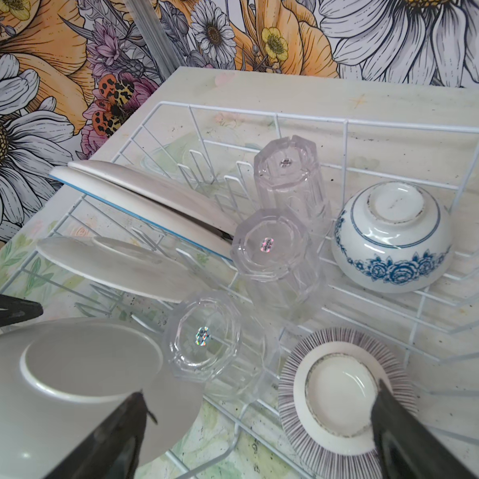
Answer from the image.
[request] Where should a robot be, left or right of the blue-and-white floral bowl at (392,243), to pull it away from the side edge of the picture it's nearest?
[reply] left
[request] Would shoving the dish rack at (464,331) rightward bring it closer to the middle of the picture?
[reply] no
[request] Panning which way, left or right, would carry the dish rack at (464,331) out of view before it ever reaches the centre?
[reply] left
